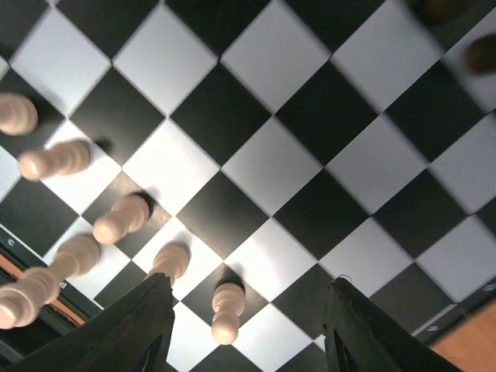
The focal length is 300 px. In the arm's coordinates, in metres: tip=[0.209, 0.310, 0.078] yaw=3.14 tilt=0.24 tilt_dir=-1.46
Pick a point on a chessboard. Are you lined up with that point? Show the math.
Chessboard: at (307, 141)
Going straight down, the gripper lands at: (255, 237)
Offset right in the image: about 0.022 m
Offset up in the image: about 0.044 m
Image right, in the arm's axes = (cos(yaw), sin(yaw)) = (cos(3.14), sin(3.14)) = (-1.000, 0.002)
Image up, in the arm's axes = (-sin(yaw), cos(yaw)) = (-0.002, -1.000)
Move = offset right * image right + offset up * image up = 0.022 * (-1.000, 0.002) + 0.044 * (-0.002, -1.000) = (-0.022, -0.044) m
Goal = tip + move = (0.209, 0.310) + (-0.022, -0.044) = (0.187, 0.266) m
Length of the move = sqrt((-0.022)^2 + (-0.044)^2) = 0.049 m
Lined up (within 0.02 m)? 0.049 >= 0.02, so no
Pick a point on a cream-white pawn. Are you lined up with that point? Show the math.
Cream-white pawn: at (228, 301)
Going straight down, the gripper lands at: (255, 237)
Offset right in the image: about -0.012 m
Offset up in the image: about -0.029 m
Image right, in the arm's axes = (cos(yaw), sin(yaw)) = (cos(3.14), sin(3.14)) = (-1.000, 0.002)
Image up, in the arm's axes = (-sin(yaw), cos(yaw)) = (-0.002, -1.000)
Move = offset right * image right + offset up * image up = -0.012 * (-1.000, 0.002) + (-0.029) * (-0.002, -1.000) = (0.012, 0.029) m
Goal = tip + move = (0.209, 0.310) + (0.012, 0.029) = (0.221, 0.339) m
Length of the move = sqrt(0.012^2 + 0.029^2) = 0.031 m
Lined up (within 0.02 m)? 0.031 >= 0.02, so no
